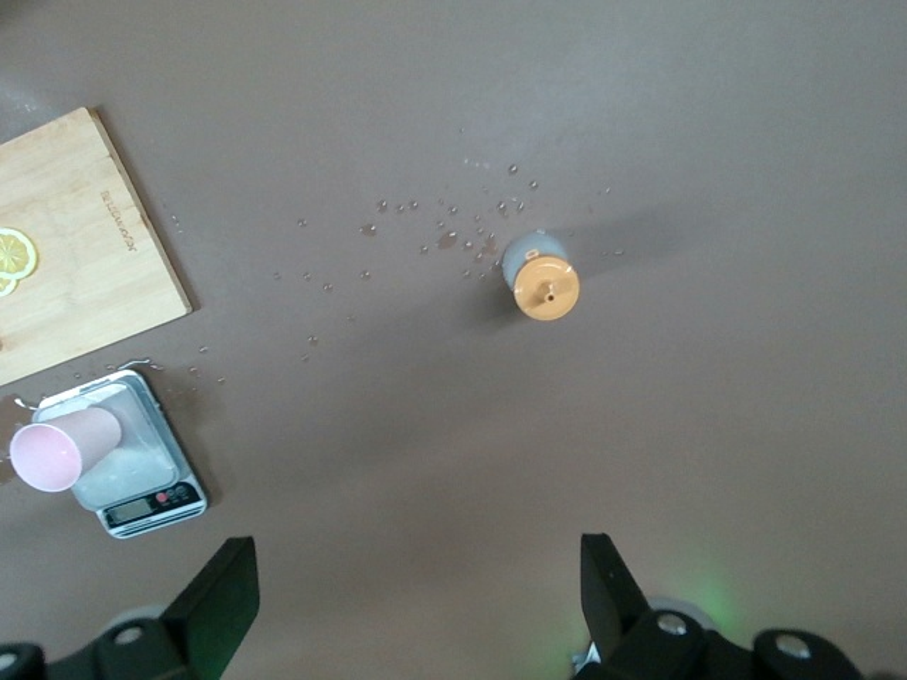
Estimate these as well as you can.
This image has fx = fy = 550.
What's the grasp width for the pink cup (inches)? 2.7 inches.
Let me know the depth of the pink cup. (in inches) 22.0 inches.
